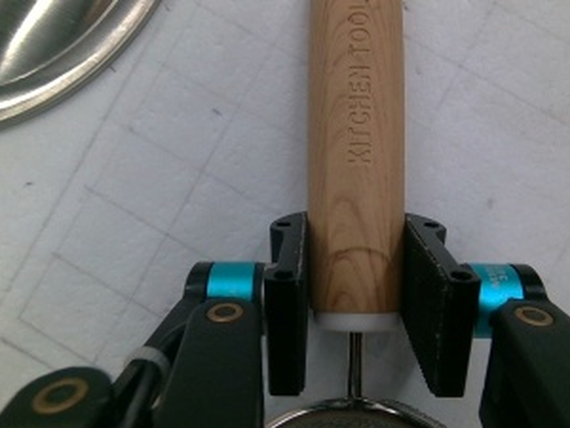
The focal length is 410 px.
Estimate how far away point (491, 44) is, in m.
0.112
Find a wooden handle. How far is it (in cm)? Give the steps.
Position in the image: (356, 25)
Edge pixels: (308, 156), (403, 156)
Span in pixels = 403 - 308 = 95 px
Actual span ~ 2.0 cm
Distance = focal length * actual span / span in pixels = 410 * 2.0 / 95 = 8.6 cm
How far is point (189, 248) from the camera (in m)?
0.110
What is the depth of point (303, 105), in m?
0.112
